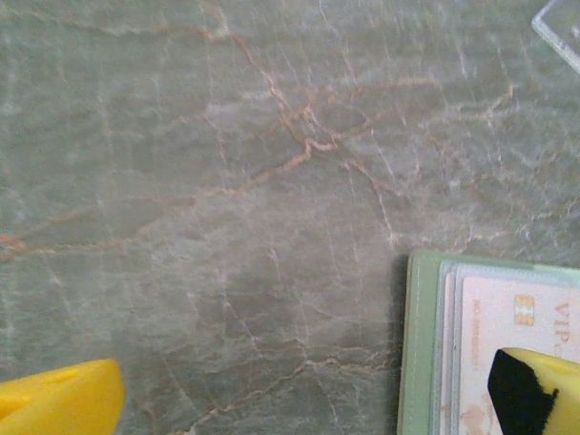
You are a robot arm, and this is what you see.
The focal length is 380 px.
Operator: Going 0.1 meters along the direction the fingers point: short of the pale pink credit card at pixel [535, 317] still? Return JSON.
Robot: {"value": false}
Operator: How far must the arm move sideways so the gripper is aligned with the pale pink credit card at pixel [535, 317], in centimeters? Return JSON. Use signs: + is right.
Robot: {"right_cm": 9.3}
